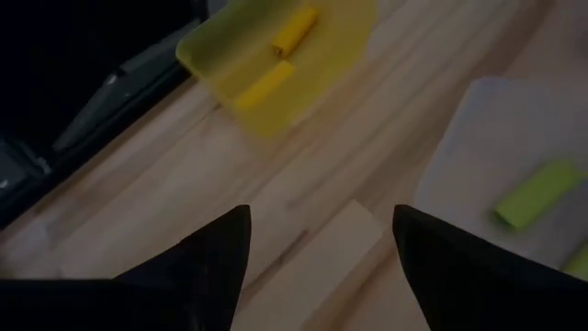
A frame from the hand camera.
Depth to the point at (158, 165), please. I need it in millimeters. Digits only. 325
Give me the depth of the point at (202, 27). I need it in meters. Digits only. 0.309
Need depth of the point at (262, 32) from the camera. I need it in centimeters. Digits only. 36.3
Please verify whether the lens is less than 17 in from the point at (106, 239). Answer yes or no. Yes
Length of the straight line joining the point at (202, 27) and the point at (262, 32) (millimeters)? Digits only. 81
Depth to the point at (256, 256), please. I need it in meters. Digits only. 0.269
